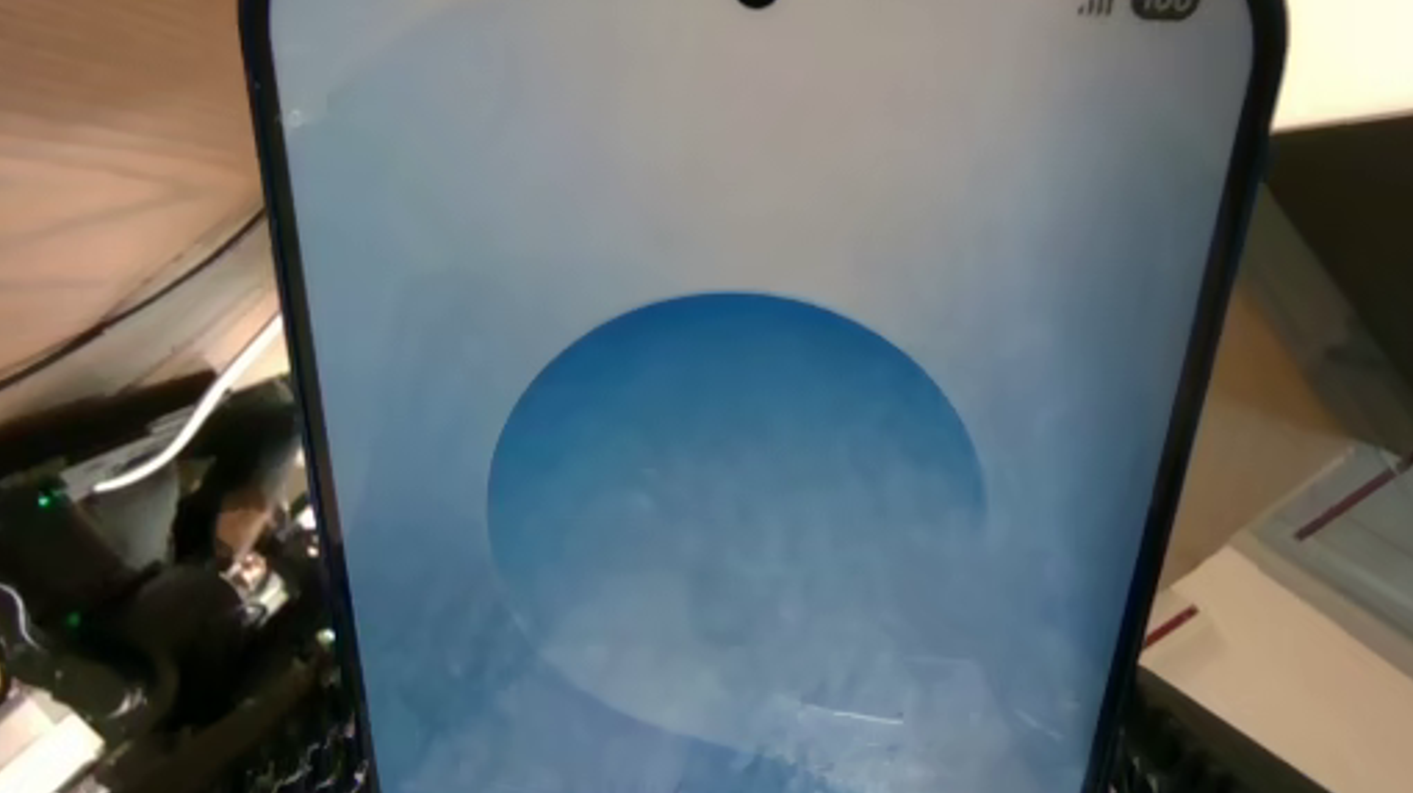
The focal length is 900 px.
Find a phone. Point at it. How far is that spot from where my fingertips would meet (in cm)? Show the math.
Where the fingertips would meet: pixel (724, 710), depth ~ 9.5 cm
Phone: pixel (760, 181), depth ~ 7.1 cm
Forward = object depth - fingertip depth = 7.1 - 9.5 = -2.4 cm
Right of the fingertips ~ 0.3 cm
Down from the fingertips ~ -5.0 cm
Total distance = sqrt(forward**2 + right**2 + down**2) = sqrt((-2.4)**2 + 0.3**2 + (-5.0)**2) = 5.6 cm
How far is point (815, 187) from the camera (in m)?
0.07
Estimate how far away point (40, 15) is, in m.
0.22
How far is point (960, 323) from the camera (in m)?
0.07
